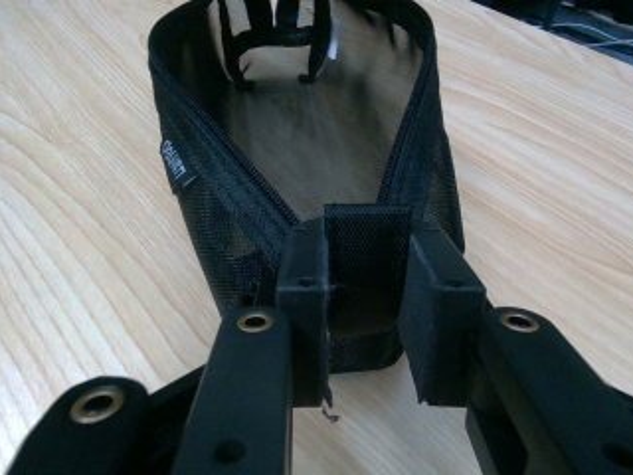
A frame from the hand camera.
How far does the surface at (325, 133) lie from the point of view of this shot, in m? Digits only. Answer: 0.246
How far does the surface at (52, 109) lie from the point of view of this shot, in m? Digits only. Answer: 0.250
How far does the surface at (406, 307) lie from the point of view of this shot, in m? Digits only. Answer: 0.093
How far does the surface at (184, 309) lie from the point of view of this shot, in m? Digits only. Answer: 0.170
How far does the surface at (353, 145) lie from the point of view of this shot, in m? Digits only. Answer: 0.241
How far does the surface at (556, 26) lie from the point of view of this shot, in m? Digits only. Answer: 1.559
